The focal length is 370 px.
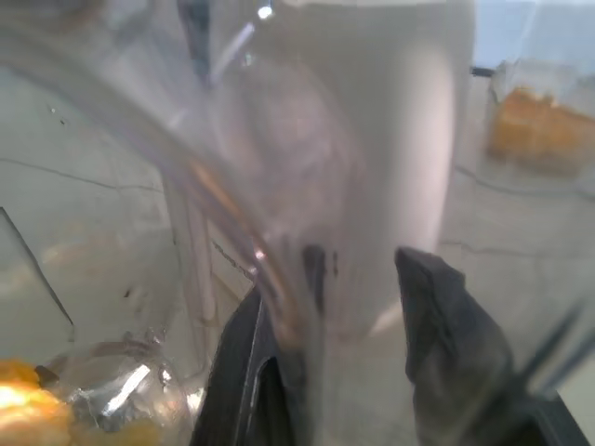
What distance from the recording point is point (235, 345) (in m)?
0.07

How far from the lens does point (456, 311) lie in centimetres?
7.3

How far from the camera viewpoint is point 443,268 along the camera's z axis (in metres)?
0.09

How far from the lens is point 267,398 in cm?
6.5

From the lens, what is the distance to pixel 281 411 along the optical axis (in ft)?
0.23

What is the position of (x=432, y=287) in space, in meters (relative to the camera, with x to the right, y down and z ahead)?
(0.029, 0.014, 0.077)

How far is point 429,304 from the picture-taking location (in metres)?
0.07

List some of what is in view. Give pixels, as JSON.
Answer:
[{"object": "clear wall", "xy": [372, 139]}]

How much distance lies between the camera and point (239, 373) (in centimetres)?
6.2

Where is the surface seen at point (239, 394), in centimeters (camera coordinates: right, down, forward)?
(-0.9, 2.8, 5.9)

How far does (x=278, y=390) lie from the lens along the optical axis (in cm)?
6.9
